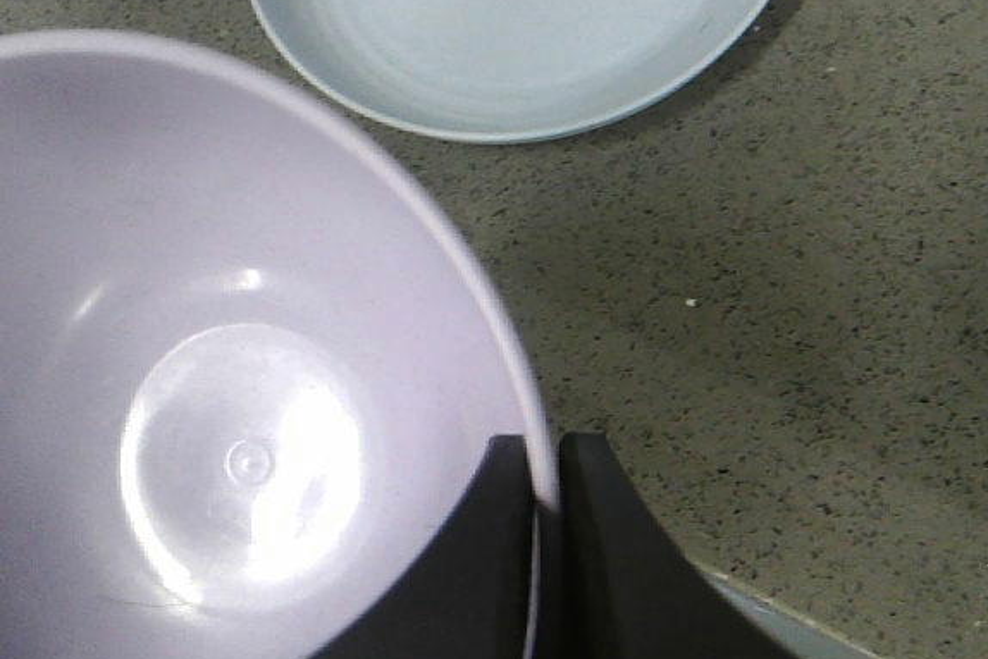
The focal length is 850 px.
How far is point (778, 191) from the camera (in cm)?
30.3
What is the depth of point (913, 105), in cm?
30.9
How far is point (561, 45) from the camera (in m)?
0.33
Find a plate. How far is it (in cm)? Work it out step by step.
Location: (472, 19)
Edges: (260, 20), (753, 20)
Apparent size = 753 - 260 = 493 px
True size: about 17.9 cm
Distance from the camera = focal length * true size / apparent size = 850 * 17.9 / 493 = 30.9 cm
